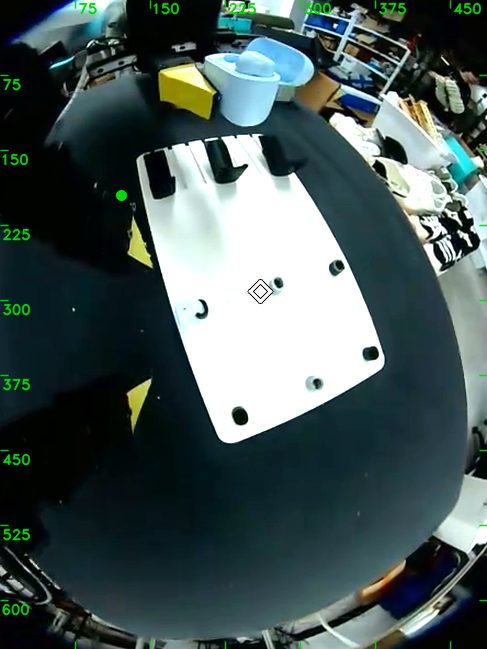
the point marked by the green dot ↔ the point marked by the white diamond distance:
17.3 centimetres
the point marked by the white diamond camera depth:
17.7 centimetres
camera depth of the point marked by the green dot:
18.5 centimetres
